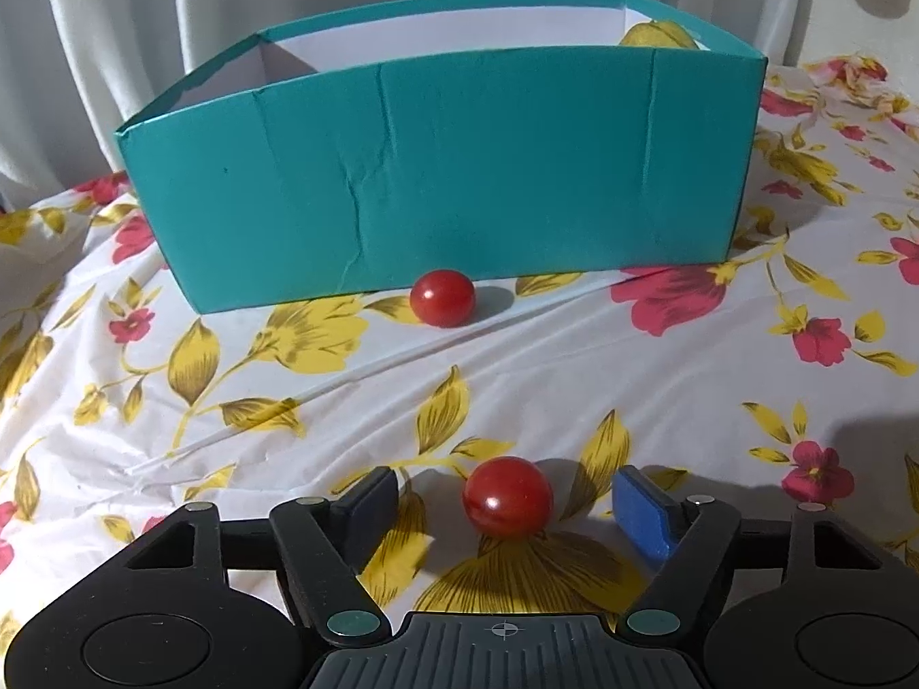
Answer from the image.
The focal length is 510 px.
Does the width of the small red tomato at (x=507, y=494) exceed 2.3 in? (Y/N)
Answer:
N.
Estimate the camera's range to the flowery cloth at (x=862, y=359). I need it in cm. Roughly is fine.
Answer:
19 cm.
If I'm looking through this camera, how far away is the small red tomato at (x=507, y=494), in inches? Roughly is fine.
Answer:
6 in.
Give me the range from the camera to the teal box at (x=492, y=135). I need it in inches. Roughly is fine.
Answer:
7 in.
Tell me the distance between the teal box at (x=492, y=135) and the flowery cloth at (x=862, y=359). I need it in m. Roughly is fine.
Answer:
0.19 m.
